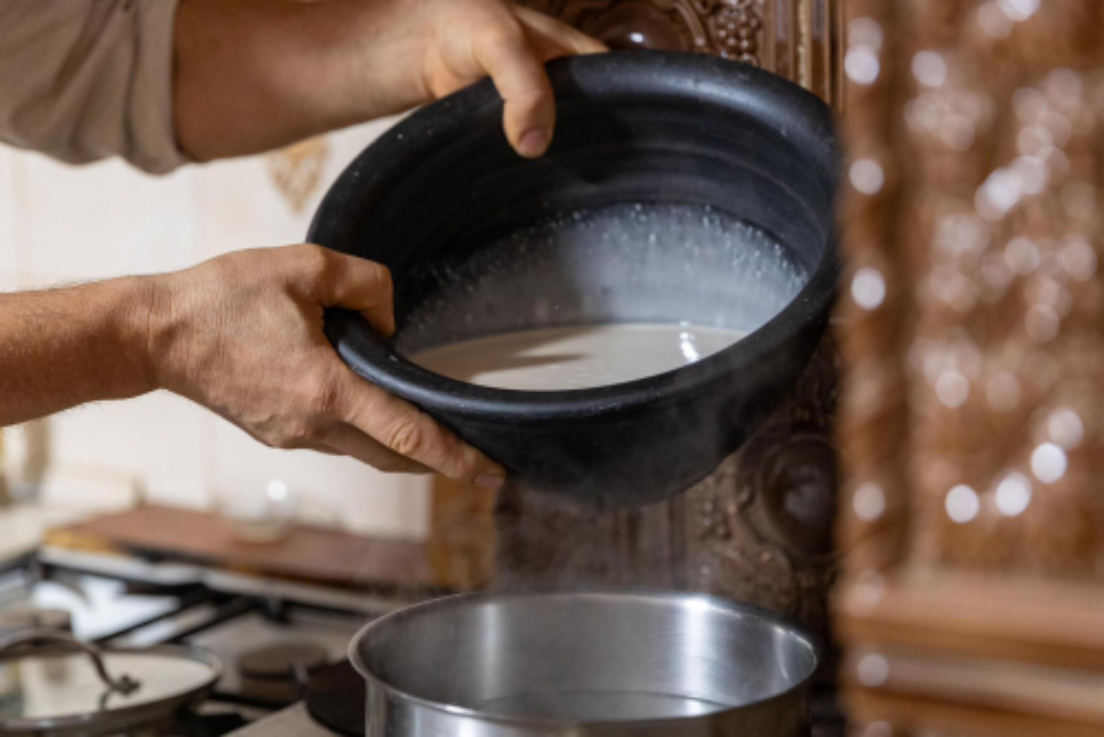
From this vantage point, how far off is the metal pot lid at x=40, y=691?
140.3 cm
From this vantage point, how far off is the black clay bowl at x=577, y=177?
127.1 cm
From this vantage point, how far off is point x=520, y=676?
120.4 cm
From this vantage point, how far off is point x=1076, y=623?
75.8 cm
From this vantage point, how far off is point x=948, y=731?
78.7 cm
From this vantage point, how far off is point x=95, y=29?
146.1 cm
